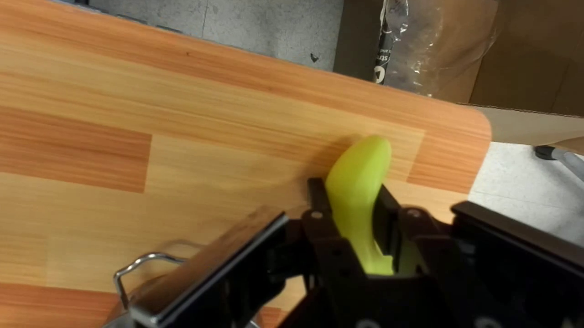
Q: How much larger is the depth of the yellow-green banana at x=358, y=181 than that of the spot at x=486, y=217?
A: about 2.9 cm
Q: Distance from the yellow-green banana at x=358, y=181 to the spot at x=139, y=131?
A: about 10.3 cm
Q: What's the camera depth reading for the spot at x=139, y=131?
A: about 15.4 cm
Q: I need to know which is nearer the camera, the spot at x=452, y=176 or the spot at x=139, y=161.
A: the spot at x=139, y=161
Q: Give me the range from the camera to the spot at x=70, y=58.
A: about 14.0 cm
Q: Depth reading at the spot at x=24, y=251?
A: about 16.5 cm
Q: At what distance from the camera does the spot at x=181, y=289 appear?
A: about 8.8 cm
